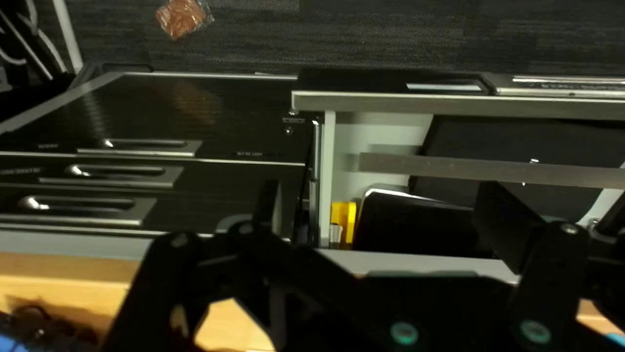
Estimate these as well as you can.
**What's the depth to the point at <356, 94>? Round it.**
35 centimeters.

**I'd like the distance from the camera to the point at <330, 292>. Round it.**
8 centimeters.

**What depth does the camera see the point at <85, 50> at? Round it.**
131 centimeters.

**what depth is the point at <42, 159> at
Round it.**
61 centimeters.

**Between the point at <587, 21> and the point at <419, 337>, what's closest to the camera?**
The point at <419, 337>.

